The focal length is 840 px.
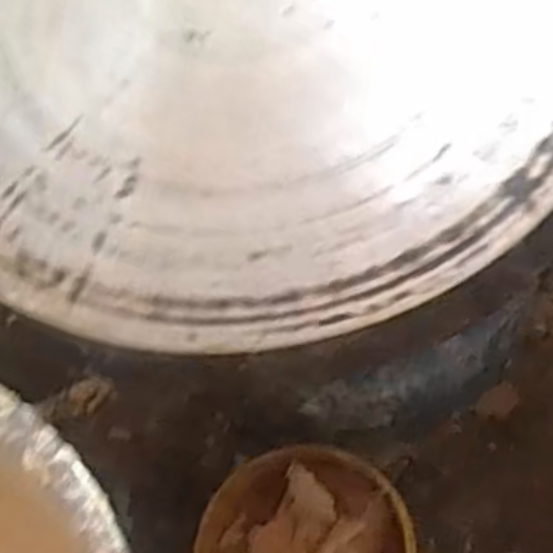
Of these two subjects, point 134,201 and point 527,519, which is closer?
point 134,201

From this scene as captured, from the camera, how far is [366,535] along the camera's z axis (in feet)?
3.447

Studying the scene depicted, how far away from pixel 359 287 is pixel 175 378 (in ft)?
2.589

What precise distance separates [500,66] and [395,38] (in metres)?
0.084

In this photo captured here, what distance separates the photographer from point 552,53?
0.613 m

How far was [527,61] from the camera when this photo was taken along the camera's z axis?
0.617 m

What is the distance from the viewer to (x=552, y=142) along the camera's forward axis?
59.5 centimetres

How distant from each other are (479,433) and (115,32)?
77.8 centimetres

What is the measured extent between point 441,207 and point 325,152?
9.6cm

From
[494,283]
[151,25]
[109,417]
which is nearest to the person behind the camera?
[494,283]

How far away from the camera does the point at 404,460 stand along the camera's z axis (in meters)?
1.194

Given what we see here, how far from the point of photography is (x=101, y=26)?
2.289 ft

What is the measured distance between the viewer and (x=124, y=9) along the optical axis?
69.6 centimetres

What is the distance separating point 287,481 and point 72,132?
56.6 cm

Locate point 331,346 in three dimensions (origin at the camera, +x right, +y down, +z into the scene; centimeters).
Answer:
(4.0, 5.0, 59.5)

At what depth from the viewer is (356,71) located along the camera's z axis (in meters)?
0.638

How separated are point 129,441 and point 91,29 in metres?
0.764

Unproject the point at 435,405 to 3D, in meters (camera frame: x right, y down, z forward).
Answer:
(0.232, 0.189, 1.197)

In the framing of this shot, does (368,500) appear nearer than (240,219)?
No

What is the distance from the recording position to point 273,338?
0.592 m

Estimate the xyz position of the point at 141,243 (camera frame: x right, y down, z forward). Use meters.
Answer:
(-0.094, -0.023, 0.629)

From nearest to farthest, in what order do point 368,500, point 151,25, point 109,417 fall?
point 151,25 < point 368,500 < point 109,417
